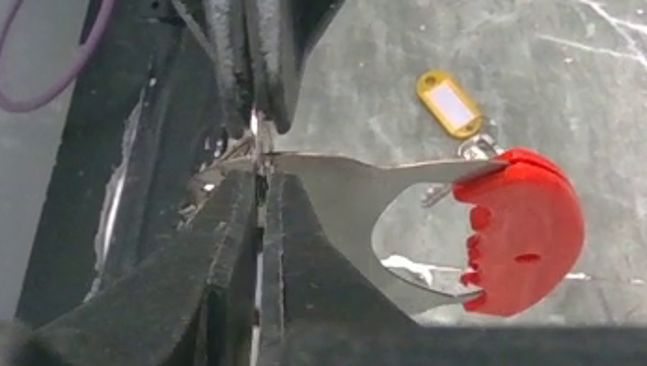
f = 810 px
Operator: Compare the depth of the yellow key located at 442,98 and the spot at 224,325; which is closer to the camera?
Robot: The spot at 224,325, by the look of it.
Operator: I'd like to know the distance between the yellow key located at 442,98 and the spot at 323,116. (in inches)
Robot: roughly 2.9in
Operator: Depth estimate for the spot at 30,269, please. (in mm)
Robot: Estimated at 515mm.
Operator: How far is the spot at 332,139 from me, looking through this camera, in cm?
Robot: The camera is 49.3cm from the spot at 332,139.
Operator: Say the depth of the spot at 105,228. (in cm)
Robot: It's roughly 51.0cm from the lens.
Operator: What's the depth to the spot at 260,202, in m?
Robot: Roughly 0.130m from the viewpoint.
